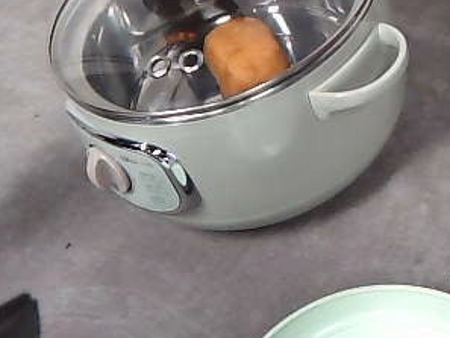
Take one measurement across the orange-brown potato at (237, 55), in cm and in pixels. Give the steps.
True size ≈ 5.3 cm
Endpoints: (210, 69), (273, 37)
Size in the image = √((273 - 210)² + (69 - 37)²) = 71 px
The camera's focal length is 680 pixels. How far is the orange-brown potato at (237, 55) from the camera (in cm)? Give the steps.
Distance from the camera = focal length · true size / size in the image = 680 · 5.3 / 71 = 50.8 cm
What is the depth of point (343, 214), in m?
0.498
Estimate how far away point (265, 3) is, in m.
0.553
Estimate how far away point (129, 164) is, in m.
0.445
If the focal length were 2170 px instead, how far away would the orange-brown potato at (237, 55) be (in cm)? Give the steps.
Distance from the camera = focal length · true size / size in the image = 2170 · 5.3 / 71 = 162.0 cm
